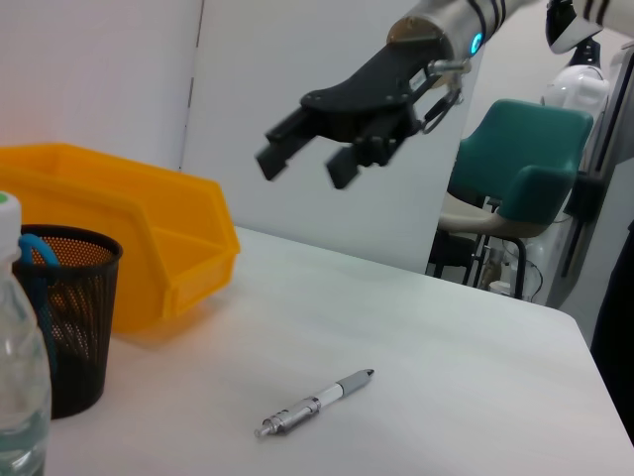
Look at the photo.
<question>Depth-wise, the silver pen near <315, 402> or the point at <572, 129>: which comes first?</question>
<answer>The silver pen near <315, 402>.</answer>
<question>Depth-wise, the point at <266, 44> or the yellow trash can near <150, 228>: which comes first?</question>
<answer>The yellow trash can near <150, 228>.</answer>
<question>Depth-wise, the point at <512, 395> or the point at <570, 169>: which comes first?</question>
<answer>The point at <512, 395>.</answer>
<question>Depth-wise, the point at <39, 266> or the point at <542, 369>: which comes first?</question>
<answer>The point at <39, 266>.</answer>
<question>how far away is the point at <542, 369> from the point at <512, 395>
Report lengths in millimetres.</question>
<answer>91mm.</answer>
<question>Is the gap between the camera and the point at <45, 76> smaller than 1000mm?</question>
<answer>Yes.</answer>
